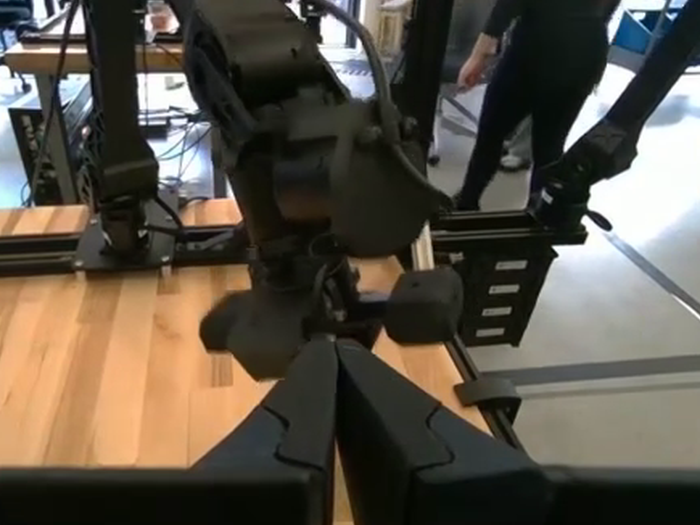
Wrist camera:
depth reading for the spot at pixel (x=401, y=366): 22.6 inches
the spot at pixel (x=182, y=371) depth value: 21.1 inches
camera depth of the spot at pixel (x=126, y=53): 20.0 inches
farthest of the spot at pixel (x=341, y=329) and the spot at pixel (x=504, y=361): the spot at pixel (x=504, y=361)
the spot at pixel (x=277, y=253) depth estimate: 12.1 inches
depth at the spot at pixel (x=502, y=194): 122.7 inches
